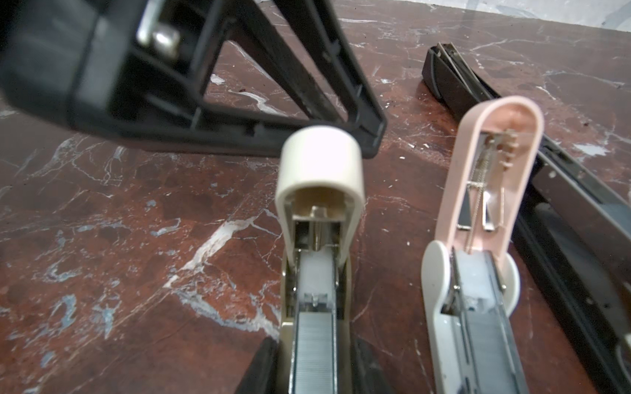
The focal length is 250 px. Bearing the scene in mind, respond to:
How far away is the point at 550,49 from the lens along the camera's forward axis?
33.6 centimetres

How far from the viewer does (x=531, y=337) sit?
0.343 ft

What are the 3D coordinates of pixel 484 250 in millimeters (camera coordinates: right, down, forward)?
(70, 21, 105)

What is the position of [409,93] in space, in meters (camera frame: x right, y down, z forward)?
(0.092, -0.094, 0.253)

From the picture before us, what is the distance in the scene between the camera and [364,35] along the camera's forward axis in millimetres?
376

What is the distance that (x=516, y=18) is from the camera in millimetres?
435

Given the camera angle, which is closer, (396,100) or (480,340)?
(480,340)

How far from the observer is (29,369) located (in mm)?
93

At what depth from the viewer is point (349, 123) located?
0.084 metres

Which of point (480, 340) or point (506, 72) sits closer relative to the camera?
point (480, 340)

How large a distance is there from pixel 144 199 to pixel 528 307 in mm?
212

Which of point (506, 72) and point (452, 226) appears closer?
point (452, 226)

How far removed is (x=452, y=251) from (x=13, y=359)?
183mm

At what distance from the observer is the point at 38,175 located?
0.554 ft

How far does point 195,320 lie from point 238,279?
2.4 centimetres

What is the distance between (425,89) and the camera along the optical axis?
0.258 meters

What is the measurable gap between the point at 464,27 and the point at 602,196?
1.267 feet
